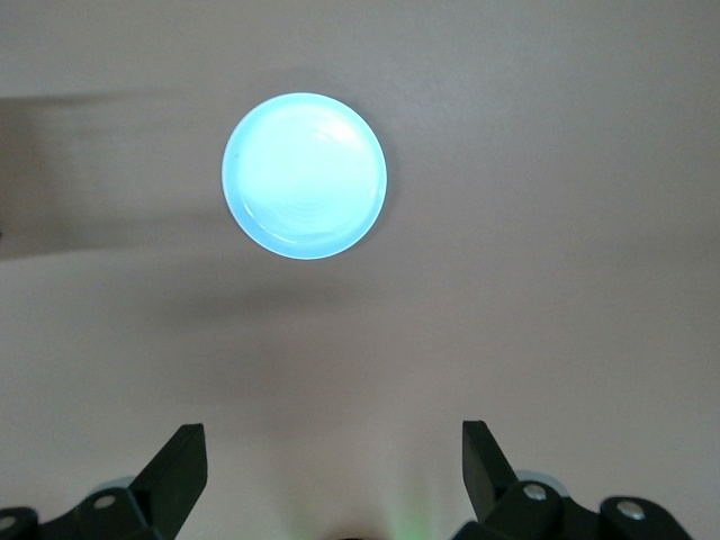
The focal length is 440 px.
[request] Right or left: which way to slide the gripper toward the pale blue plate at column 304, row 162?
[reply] left
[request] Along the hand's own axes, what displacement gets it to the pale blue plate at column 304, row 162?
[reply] left by 5.3 cm / up by 14.5 cm / forward by 35.7 cm
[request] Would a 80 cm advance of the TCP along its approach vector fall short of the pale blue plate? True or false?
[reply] false
